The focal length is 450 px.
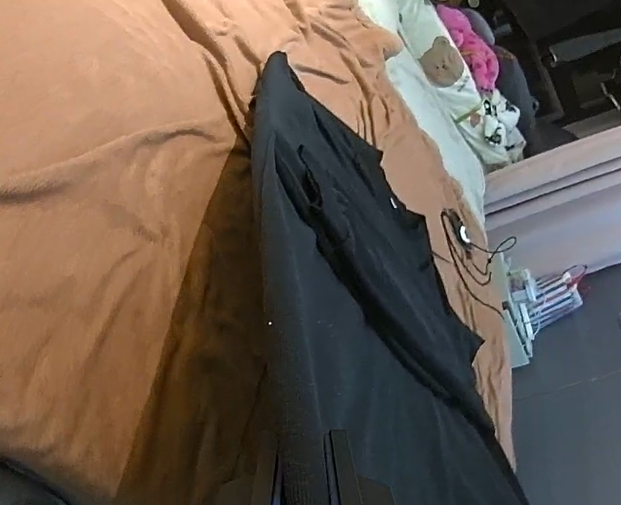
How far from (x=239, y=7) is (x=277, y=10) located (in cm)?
12.1

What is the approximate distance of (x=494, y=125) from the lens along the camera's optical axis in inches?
69.13

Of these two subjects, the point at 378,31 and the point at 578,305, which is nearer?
the point at 378,31

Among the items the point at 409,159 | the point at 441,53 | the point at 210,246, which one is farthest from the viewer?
the point at 441,53

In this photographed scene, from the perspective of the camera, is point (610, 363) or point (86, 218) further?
point (610, 363)

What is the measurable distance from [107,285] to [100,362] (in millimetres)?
43

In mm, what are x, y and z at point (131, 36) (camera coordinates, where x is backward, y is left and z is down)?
(-322, 144, -185)

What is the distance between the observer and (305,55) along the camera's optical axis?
2.139ft

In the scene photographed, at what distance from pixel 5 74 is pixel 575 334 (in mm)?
2224

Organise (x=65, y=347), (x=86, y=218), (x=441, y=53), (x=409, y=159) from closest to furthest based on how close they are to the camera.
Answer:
(x=65, y=347) → (x=86, y=218) → (x=409, y=159) → (x=441, y=53)

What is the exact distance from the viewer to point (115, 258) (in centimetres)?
23.3

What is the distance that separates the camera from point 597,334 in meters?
1.765

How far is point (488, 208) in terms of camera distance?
1.814 m

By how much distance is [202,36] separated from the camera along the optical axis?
40.3 centimetres

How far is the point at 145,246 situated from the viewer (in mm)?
256

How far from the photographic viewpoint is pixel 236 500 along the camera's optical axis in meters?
0.082

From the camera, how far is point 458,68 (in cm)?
164.1

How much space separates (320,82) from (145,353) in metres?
0.550

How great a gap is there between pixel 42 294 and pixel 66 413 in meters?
0.058

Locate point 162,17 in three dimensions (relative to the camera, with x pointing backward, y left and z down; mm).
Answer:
(-371, 136, -229)

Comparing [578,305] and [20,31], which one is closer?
[20,31]

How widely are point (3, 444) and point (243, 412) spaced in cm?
15.4

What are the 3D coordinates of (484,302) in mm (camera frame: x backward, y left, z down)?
(-946, -389, 103)
